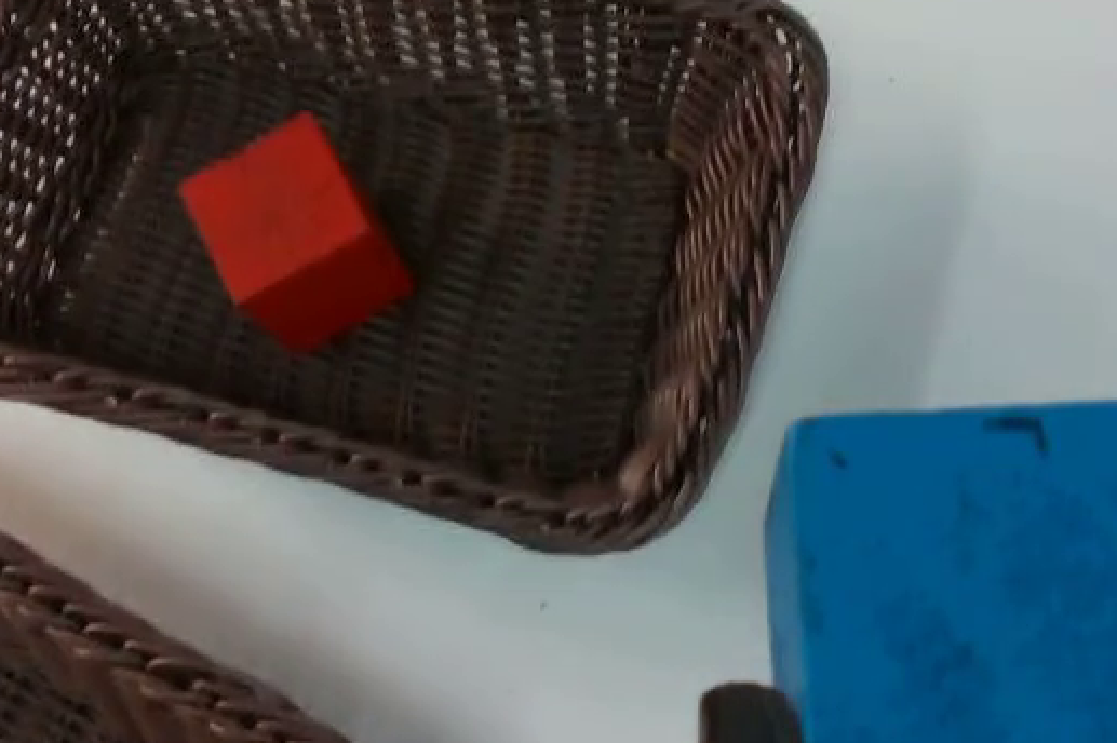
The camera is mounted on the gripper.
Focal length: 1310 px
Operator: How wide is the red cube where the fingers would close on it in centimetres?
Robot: 4.9 centimeters or so.
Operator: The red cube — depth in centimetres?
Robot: 40.4 centimeters or so.
